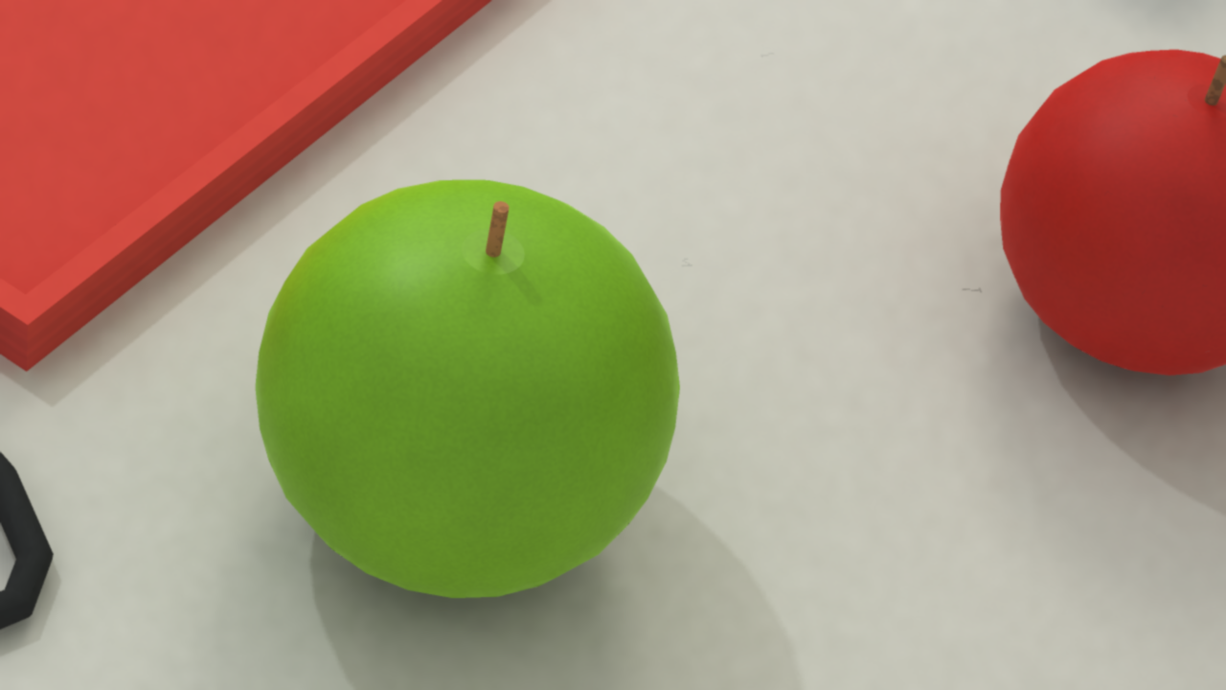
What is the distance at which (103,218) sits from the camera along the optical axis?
22.01 inches

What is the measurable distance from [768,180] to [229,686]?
0.167 metres

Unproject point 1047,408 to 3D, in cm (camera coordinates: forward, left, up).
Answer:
(56.9, -8.3, -1.2)

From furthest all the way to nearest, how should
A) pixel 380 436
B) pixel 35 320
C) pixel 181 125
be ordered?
pixel 181 125, pixel 35 320, pixel 380 436

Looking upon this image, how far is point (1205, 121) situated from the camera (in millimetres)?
544

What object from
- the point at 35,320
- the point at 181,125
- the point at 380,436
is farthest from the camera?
the point at 181,125

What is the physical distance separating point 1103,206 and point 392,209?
13.5 cm

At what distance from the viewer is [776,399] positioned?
559 millimetres

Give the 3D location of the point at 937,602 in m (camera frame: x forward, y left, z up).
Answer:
(0.532, -0.058, -0.046)

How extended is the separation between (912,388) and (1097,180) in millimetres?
55

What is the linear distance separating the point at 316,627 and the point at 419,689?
0.83 inches

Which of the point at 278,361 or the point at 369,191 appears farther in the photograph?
the point at 369,191

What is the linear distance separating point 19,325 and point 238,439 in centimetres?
4.3

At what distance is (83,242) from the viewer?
1.818 ft

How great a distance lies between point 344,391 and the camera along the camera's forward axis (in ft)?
1.556

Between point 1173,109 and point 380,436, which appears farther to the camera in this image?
point 1173,109

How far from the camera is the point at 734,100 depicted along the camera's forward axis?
2.015 ft

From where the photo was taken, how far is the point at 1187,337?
549 millimetres

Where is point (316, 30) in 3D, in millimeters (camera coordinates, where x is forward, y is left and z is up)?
(604, 60, 64)

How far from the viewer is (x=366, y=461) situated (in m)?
0.474

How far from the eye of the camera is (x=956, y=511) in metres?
0.547

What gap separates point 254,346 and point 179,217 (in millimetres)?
29
